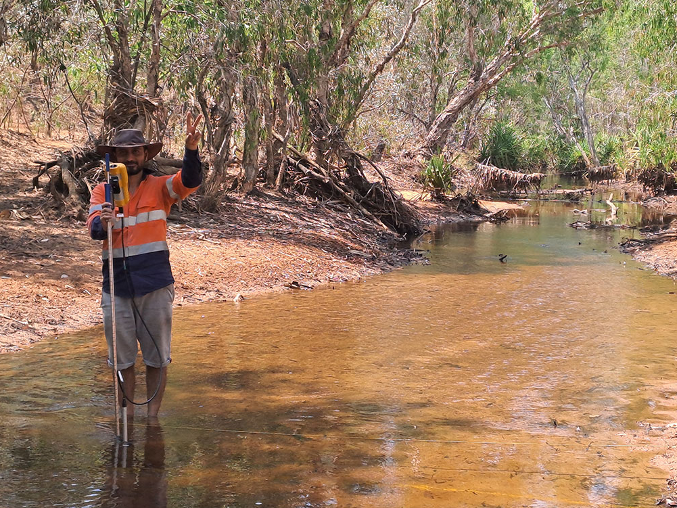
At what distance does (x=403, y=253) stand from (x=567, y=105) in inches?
1887

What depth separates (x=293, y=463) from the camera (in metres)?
4.85

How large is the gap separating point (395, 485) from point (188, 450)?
130cm

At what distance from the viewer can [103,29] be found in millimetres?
12114

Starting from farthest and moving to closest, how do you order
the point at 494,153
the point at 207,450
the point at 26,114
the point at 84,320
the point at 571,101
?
the point at 571,101
the point at 494,153
the point at 26,114
the point at 84,320
the point at 207,450

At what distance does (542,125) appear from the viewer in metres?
70.9

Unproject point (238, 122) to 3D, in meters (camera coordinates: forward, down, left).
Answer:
(14.93, -2.35, 1.79)

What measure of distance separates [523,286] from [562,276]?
4.29 ft

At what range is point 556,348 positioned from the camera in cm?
811

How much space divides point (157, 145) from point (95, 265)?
528 centimetres

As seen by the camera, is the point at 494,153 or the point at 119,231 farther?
the point at 494,153

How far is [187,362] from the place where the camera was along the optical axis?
7.24m

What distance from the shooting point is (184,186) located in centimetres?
518

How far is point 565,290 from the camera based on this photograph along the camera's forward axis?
1161cm

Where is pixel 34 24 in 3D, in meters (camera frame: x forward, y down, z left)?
(11.57, -3.16, 4.20)

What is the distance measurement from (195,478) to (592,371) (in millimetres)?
3970

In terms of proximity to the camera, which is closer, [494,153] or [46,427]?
[46,427]

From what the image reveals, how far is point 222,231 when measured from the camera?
43.5 ft

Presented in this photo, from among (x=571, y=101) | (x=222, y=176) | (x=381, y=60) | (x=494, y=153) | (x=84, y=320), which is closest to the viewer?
(x=84, y=320)

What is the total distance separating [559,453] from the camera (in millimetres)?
5136

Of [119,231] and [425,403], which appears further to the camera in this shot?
[425,403]

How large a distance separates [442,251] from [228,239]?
4710 mm

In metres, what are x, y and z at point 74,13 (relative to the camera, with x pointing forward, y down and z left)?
(11.32, -3.25, 3.56)
